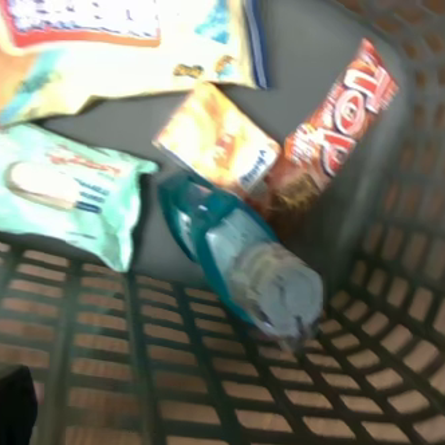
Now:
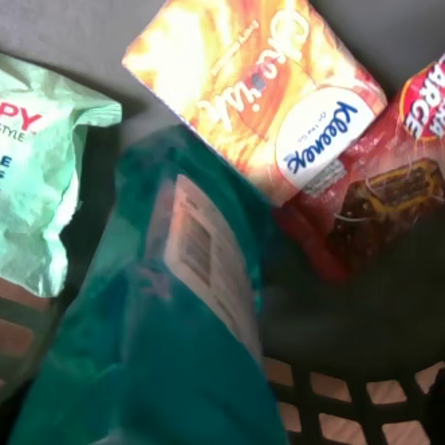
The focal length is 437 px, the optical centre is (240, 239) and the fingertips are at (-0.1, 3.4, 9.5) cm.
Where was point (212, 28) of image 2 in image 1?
[200, 122]
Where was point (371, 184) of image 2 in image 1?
[282, 189]
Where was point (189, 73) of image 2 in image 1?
[192, 142]
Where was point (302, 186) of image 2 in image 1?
[249, 193]
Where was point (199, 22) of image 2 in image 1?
[193, 119]
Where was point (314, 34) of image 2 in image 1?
[243, 122]
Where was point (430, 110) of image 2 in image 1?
[301, 151]
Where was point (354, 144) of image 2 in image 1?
[271, 171]
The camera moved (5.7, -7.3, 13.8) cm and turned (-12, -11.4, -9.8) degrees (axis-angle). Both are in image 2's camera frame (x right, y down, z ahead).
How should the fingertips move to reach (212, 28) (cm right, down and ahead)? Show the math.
Match in image 1: (200, 122)
Lens distortion: small
Without the rotation = (200, 122) rotated by (12, 11.4, 9.8) degrees = (318, 18)
Parallax in x = 318 - 212 = 106 px
Pixels from centre = 318 - 240 = 78 px
Depth = (focal length * move right - pixels from centre * move ahead) / parallax = (437 * 5.7 - 78 * 13.8) / 106 = (2490.9 - 1076.4) / 106 = 1414.5 / 106 = 13.3 cm
Right of the camera = (x - centre x) * depth / focal length = (212 - 240) * 13.3 / 437 = -0.9 cm
Down from the camera = (y - centre y) * depth / focal length = (28 - 239) * 13.3 / 437 = -6.4 cm
Offset = (right, down, depth) - fingertips = (-0.9, -6.4, 13.3) - (-0.1, 3.4, 9.5) = (-0.8, -9.8, 3.8) cm
Is that point where the fingertips would close? no
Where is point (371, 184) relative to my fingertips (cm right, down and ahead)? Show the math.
Match in image 1: (282, 189)
Lens distortion: small
Without the rotation = (282, 189) rotated by (12, 11.4, 9.8) degrees = (394, 105)
Parallax in y = 105 - 184 = -79 px
Pixels from centre = 105 - 239 = -134 px
Depth = (focal length * move down - pixels from centre * move ahead) / parallax = (437 * (-7.3) - (-134) * 13.8) / (-79) = (-3190.1 - (-1849.2)) / (-79) = -1340.9 / (-79) = 17.0 cm
Right of the camera = (x - centre x) * depth / focal length = (371 - 240) * 17.0 / 437 = 5.1 cm
Down from the camera = (y - centre y) * depth / focal length = (184 - 239) * 17.0 / 437 = -2.1 cm
Offset = (right, down, depth) - fingertips = (5.1, -2.1, 17.0) - (-0.1, 3.4, 9.5) = (5.2, -5.5, 7.5) cm
Is that point where the fingertips would close? no
